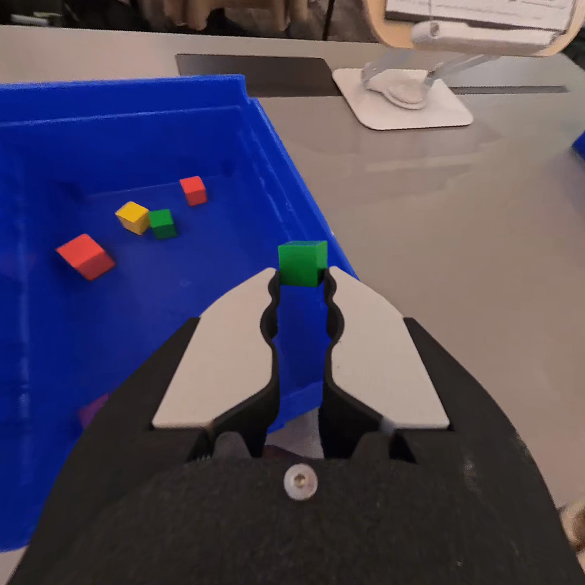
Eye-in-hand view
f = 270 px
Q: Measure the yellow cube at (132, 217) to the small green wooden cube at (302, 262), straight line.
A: about 21.7 cm
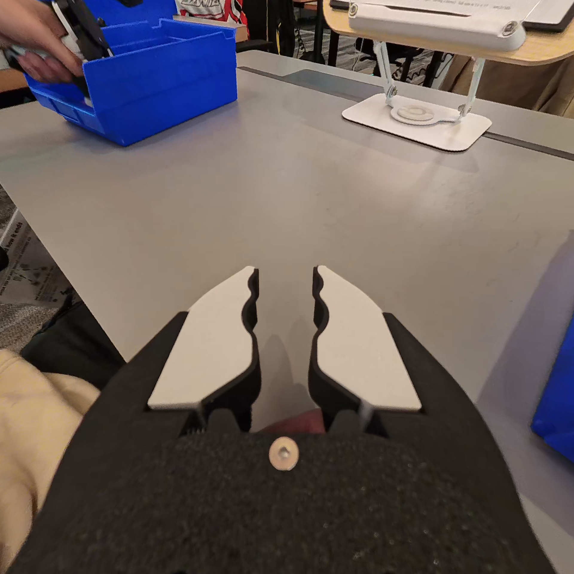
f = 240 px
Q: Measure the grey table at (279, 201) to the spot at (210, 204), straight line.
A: about 8.4 cm
